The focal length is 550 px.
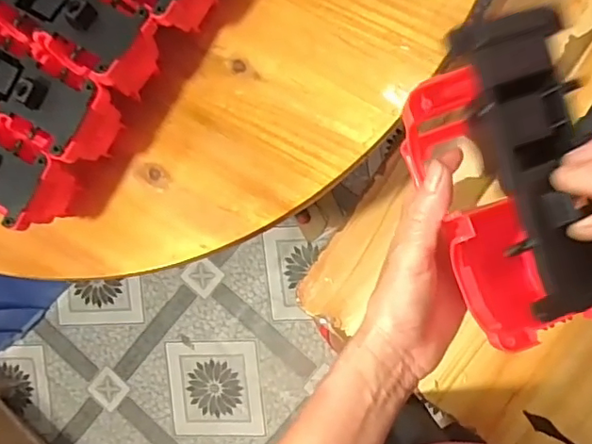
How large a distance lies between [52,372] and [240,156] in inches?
42.79

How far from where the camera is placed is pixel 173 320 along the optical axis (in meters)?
1.359

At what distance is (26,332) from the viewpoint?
1.457 metres

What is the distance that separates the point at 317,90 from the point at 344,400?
35.8 cm

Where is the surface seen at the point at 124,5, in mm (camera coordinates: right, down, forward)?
(-161, -204, 577)

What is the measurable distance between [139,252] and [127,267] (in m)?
0.020

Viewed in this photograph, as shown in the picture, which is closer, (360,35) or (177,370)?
(360,35)

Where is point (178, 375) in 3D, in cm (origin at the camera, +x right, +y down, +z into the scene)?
(-28.1, 37.6, 133.5)

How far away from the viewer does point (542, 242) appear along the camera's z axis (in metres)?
0.261

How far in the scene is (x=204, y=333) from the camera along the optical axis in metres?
1.328

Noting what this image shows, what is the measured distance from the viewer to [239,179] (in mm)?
593

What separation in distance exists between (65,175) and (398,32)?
365 millimetres

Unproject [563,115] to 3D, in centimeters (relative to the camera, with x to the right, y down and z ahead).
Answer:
(13.9, -5.5, 28.2)

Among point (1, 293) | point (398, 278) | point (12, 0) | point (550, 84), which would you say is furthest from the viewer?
point (1, 293)

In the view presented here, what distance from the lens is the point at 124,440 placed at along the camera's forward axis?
4.409 feet

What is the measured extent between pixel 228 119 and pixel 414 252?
13.61 inches

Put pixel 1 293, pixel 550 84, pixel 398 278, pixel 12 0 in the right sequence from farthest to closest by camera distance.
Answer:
pixel 1 293, pixel 12 0, pixel 398 278, pixel 550 84

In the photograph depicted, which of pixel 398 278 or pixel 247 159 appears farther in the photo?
pixel 247 159

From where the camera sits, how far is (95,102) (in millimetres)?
552

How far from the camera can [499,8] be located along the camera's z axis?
2.431 ft

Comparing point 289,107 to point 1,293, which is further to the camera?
point 1,293

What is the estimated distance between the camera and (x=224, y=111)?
607 millimetres

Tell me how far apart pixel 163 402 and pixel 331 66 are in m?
1.015
